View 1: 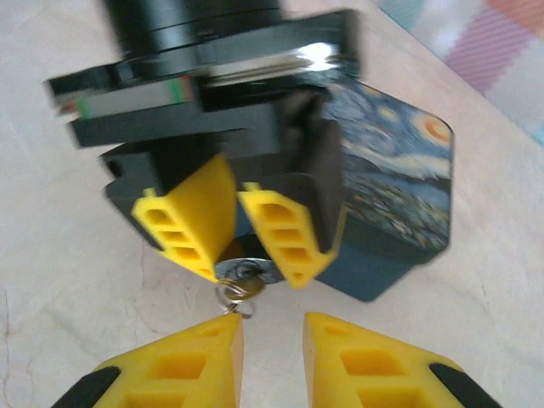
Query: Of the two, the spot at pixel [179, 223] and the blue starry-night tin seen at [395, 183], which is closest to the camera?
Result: spot at pixel [179, 223]
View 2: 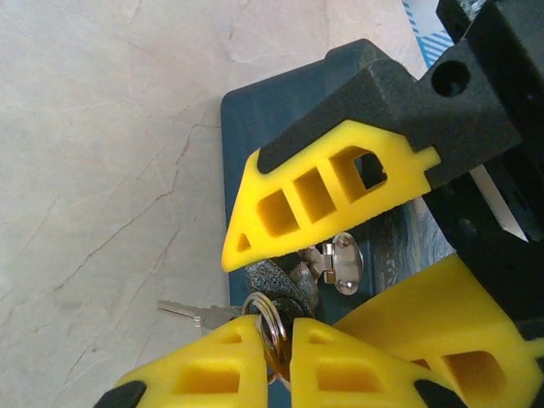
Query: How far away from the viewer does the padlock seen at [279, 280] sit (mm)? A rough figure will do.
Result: 94
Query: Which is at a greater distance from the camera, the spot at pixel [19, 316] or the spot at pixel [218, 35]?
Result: spot at pixel [218, 35]
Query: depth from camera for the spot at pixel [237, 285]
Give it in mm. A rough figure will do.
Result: 179
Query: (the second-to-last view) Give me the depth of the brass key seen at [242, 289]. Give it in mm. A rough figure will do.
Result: 139
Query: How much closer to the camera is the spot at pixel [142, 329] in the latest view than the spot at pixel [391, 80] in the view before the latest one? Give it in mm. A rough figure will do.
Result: 275
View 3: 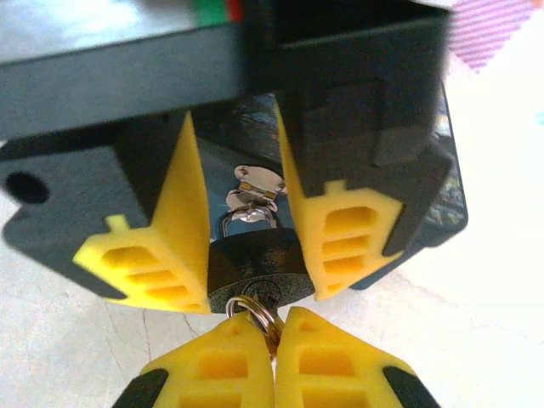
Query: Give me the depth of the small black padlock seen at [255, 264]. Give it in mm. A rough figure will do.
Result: 89
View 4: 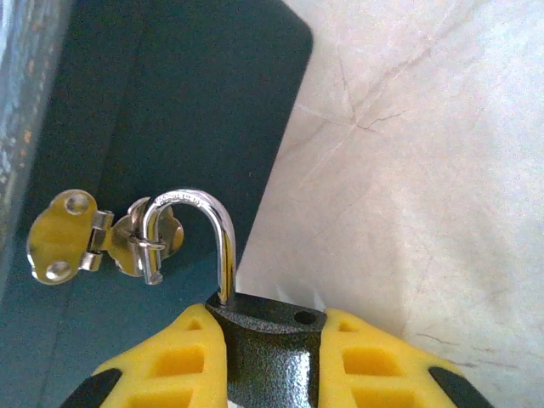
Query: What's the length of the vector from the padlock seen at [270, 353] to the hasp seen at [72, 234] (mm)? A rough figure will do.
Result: 52
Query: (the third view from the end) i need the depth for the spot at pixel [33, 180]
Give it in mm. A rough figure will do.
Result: 125
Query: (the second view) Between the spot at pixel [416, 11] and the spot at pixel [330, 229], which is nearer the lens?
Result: spot at pixel [330, 229]
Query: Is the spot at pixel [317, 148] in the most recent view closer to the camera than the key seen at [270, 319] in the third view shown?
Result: no
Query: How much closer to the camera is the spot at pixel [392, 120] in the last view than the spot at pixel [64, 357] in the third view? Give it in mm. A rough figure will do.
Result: 38
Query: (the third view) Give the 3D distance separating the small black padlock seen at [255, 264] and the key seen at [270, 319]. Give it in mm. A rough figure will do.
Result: 15
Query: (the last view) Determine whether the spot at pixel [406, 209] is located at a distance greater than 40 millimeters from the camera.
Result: yes
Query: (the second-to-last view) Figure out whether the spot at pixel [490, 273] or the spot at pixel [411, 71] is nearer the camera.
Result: spot at pixel [411, 71]
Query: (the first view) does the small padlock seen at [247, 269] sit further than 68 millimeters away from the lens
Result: yes
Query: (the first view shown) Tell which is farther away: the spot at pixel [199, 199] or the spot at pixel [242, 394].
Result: spot at pixel [242, 394]
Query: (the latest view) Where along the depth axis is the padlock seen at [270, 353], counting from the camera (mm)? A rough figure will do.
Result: 75
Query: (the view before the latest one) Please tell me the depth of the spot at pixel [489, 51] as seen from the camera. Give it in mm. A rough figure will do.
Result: 418
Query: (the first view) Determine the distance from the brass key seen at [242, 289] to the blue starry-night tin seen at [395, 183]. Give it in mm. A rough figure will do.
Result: 113
